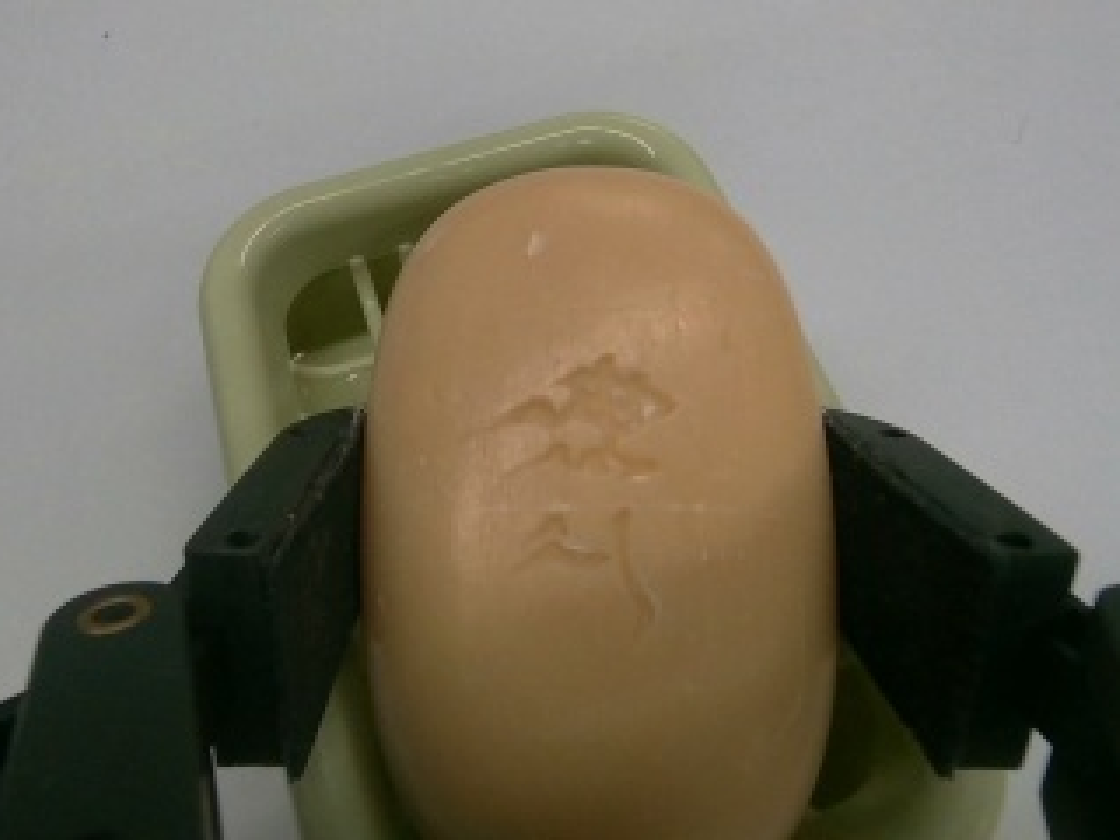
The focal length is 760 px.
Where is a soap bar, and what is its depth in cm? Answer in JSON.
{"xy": [603, 568], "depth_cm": 7.5}
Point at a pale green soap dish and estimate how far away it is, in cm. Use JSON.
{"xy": [309, 253], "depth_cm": 12.7}
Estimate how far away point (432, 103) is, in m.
0.17
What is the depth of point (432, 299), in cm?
8.7
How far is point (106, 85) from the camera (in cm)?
17.7
